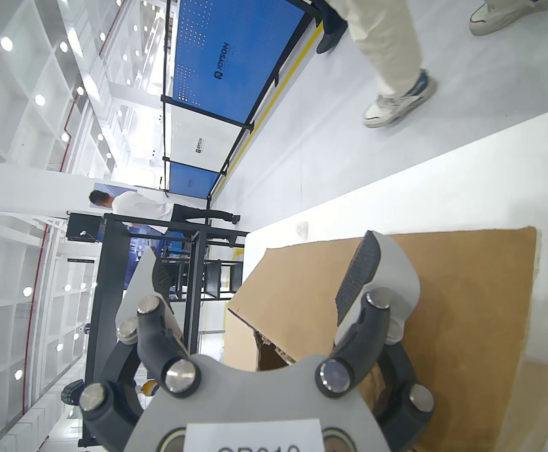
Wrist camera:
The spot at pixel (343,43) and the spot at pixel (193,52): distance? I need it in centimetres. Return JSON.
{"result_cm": 138.9}
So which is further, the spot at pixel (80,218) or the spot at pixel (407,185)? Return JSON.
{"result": "spot at pixel (80,218)"}
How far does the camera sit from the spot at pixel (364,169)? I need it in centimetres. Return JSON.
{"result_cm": 100.4}
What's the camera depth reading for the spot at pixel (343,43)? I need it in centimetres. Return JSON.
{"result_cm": 135.0}
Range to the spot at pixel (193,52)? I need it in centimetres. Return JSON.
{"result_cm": 186.6}
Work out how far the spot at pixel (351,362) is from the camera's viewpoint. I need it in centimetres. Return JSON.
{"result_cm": 6.1}
